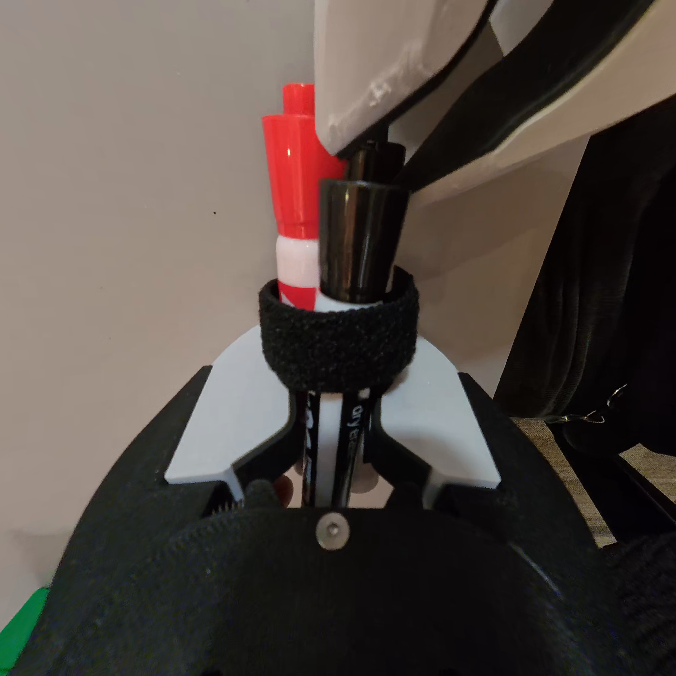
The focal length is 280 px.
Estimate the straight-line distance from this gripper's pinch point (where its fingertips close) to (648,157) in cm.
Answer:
21.0

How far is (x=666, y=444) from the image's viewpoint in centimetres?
22.4

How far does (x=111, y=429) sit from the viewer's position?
0.573ft

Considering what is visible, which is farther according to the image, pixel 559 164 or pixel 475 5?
pixel 559 164

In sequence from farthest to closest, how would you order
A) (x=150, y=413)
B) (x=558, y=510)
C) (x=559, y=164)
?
(x=150, y=413) > (x=559, y=164) > (x=558, y=510)

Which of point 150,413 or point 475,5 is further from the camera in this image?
point 150,413

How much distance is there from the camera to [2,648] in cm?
21.3

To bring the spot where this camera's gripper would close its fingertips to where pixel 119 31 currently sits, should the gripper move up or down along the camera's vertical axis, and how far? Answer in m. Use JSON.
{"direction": "up", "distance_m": 0.095}

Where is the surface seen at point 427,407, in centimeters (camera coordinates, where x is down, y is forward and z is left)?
(2.0, 8.0, -2.5)

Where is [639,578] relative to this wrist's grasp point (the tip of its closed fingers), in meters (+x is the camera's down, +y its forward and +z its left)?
(0.139, 0.008, -0.164)

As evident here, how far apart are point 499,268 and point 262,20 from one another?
0.439 ft

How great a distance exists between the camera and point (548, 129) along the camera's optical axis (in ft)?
0.15

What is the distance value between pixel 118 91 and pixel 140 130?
0.040 feet

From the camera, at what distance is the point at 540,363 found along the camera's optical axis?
0.749 feet

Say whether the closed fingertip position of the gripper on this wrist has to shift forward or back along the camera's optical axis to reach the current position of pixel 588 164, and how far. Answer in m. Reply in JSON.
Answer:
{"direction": "forward", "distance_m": 0.037}

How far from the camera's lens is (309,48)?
0.10m

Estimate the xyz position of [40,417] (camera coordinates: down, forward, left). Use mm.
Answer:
(47, 169, 177)

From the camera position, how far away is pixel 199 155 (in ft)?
0.37

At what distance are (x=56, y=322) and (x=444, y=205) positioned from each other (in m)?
0.20

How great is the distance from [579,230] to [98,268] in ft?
0.93

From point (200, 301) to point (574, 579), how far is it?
0.15 m

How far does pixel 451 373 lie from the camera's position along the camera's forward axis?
0.09 meters

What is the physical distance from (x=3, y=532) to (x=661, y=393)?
491 mm

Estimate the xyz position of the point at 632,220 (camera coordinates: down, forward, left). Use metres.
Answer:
(-0.074, 0.178, -0.185)

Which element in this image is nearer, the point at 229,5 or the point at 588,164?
the point at 229,5

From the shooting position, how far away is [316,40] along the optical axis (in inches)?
1.56

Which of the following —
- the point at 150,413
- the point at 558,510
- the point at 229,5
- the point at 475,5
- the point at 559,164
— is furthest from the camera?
the point at 150,413
